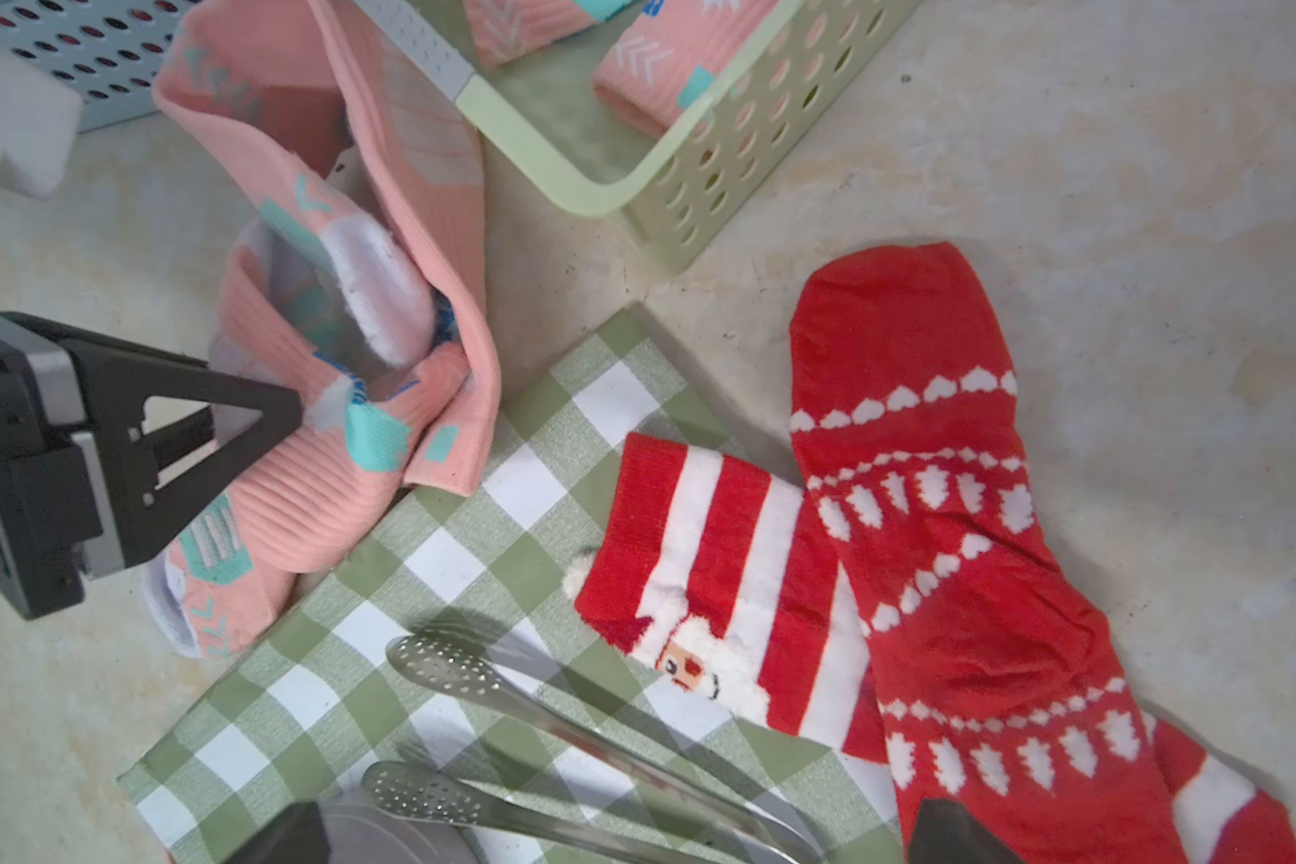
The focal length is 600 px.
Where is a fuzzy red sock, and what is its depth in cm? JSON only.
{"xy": [1012, 714], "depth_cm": 18.5}
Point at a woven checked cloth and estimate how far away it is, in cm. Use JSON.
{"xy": [459, 565], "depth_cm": 24.6}
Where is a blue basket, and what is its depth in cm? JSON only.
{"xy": [91, 16], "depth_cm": 26.7}
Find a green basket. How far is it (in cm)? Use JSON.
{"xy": [673, 186], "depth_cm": 17.5}
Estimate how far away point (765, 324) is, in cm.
23.1
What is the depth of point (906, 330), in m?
0.200
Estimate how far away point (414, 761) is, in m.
0.260
